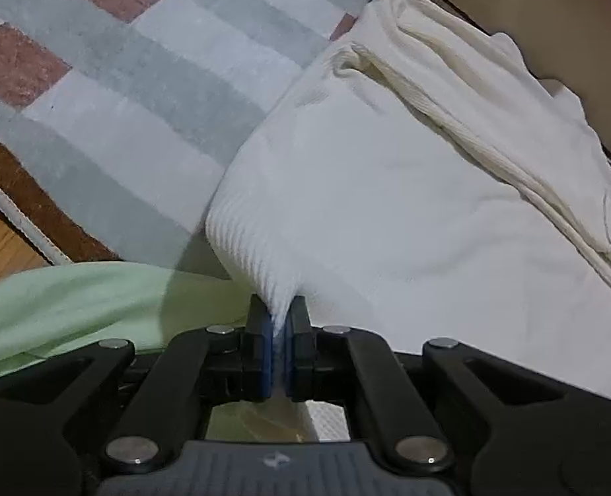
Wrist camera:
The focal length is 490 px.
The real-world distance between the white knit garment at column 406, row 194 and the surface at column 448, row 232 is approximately 44 mm.
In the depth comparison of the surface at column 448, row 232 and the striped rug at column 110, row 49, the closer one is the striped rug at column 110, row 49.
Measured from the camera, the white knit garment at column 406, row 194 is 365 mm away.
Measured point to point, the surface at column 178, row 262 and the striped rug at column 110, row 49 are 160 mm apart.
